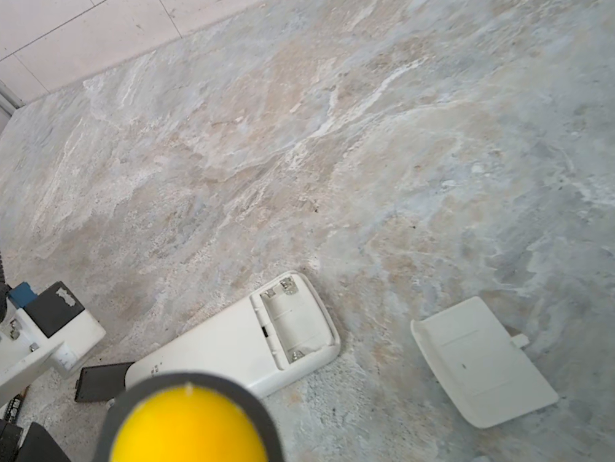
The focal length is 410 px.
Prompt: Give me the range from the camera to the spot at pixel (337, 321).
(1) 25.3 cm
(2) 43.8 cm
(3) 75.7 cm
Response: 1

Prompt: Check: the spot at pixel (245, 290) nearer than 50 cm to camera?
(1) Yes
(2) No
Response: 1

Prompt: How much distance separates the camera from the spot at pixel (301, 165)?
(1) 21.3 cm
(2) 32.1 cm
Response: 2

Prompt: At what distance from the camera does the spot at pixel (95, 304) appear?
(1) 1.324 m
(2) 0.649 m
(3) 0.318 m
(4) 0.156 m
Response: 3

